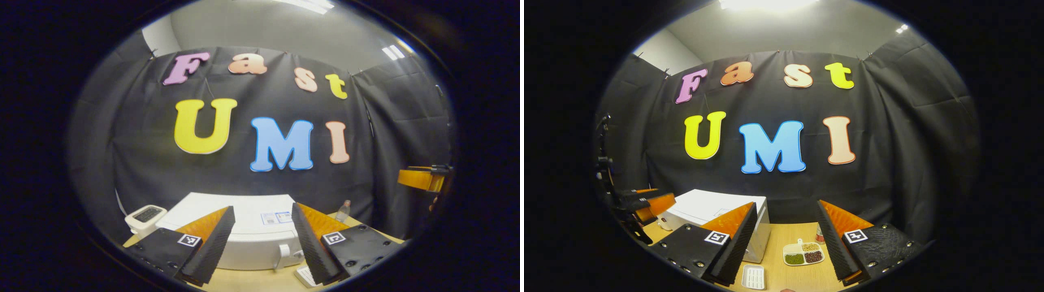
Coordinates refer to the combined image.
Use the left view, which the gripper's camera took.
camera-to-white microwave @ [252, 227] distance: 27.6 centimeters
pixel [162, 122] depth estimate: 54.7 centimeters
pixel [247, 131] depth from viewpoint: 65.8 centimeters
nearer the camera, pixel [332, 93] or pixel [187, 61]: pixel [187, 61]
